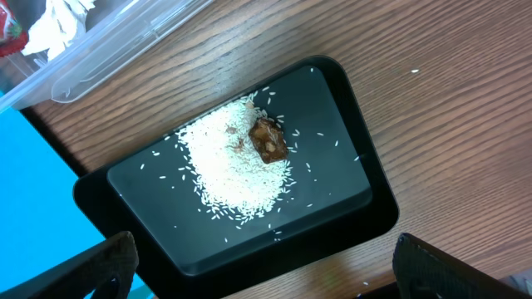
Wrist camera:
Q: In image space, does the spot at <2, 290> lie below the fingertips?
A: yes
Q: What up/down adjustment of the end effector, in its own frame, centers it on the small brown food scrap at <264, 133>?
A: down: 0.8 in
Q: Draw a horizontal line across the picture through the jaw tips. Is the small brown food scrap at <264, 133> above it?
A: yes
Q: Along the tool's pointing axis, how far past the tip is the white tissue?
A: roughly 6.4 in
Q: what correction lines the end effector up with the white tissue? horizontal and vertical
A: left: 6.6 in; up: 2.8 in
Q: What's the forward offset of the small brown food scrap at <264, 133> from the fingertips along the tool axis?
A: roughly 6.4 in
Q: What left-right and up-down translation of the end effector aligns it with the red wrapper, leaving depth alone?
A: left: 7.9 in; up: 2.6 in
